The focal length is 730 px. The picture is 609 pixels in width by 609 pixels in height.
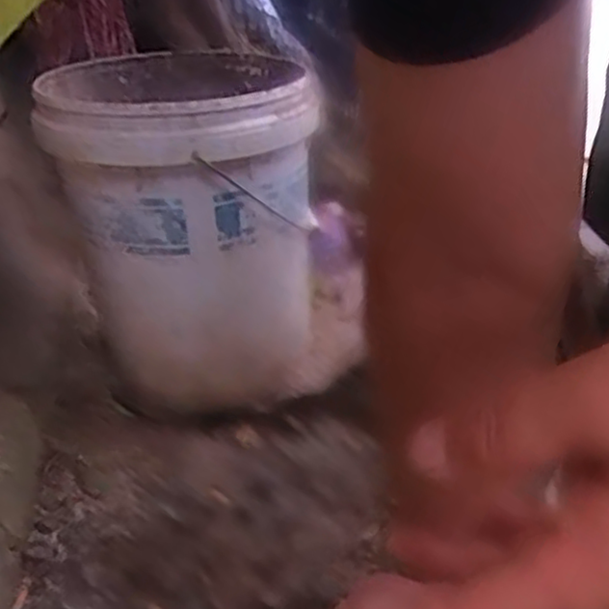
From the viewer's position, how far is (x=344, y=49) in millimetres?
1285

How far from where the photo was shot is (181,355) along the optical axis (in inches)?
35.54

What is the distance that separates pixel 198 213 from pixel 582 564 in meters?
0.697

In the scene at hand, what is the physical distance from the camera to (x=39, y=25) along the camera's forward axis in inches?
40.08

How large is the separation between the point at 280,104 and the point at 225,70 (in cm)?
26.3

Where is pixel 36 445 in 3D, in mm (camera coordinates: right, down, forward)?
(-312, 165, 859)

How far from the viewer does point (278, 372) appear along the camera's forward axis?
103.0cm

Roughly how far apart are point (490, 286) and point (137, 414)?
0.754m

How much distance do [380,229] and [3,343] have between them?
977 millimetres

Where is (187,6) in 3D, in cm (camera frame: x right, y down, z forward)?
(-16.5, -42.2, 109.0)

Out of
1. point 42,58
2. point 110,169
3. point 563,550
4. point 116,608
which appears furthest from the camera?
point 42,58

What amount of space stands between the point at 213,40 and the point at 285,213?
404 millimetres

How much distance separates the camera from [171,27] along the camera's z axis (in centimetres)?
105.9

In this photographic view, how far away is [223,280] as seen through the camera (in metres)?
0.858

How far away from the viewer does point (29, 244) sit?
3.961 feet

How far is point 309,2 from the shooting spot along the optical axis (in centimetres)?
128.1

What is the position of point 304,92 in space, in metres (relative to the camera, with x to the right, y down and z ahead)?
(0.002, -0.232, 0.827)

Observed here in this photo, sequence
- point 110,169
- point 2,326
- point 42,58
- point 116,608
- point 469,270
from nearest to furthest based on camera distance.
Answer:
point 469,270
point 116,608
point 110,169
point 42,58
point 2,326

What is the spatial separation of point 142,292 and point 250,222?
158 millimetres

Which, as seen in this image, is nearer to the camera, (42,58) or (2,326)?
(42,58)

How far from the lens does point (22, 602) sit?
712 millimetres

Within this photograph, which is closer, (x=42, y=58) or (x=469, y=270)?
(x=469, y=270)

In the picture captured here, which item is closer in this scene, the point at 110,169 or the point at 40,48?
the point at 110,169
